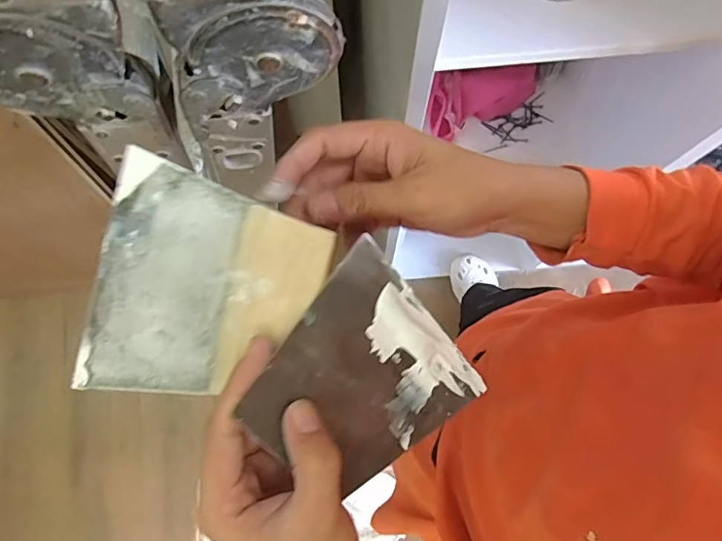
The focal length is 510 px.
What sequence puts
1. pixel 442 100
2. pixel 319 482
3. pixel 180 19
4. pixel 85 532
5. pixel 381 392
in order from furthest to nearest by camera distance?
1. pixel 85 532
2. pixel 442 100
3. pixel 180 19
4. pixel 381 392
5. pixel 319 482

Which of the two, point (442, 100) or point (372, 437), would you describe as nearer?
point (372, 437)

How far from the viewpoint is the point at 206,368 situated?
236 mm

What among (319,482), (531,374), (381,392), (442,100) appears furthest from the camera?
(442,100)

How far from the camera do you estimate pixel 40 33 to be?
28.1cm

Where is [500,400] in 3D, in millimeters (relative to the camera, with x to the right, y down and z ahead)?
(104, 97, 384)

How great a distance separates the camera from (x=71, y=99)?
340mm

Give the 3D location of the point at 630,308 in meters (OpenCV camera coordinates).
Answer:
(0.222, 0.031, 0.424)

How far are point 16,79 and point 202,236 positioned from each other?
188mm

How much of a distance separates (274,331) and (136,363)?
6.6cm

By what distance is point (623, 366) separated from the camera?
0.306 m

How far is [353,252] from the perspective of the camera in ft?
0.770

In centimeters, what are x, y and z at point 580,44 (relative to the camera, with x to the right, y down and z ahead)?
(24.9, -25.6, 58.4)

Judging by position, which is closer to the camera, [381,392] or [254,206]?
[254,206]

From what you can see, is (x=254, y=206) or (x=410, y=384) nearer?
(x=254, y=206)

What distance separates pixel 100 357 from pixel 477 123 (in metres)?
0.921

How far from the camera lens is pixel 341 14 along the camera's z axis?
1335 mm

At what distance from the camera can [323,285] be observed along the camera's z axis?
0.232m

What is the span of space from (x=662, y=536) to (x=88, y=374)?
0.834 feet

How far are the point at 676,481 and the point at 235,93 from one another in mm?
341

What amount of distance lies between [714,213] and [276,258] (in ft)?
0.966

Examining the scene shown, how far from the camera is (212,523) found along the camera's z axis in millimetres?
225

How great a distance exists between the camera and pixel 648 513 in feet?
0.714
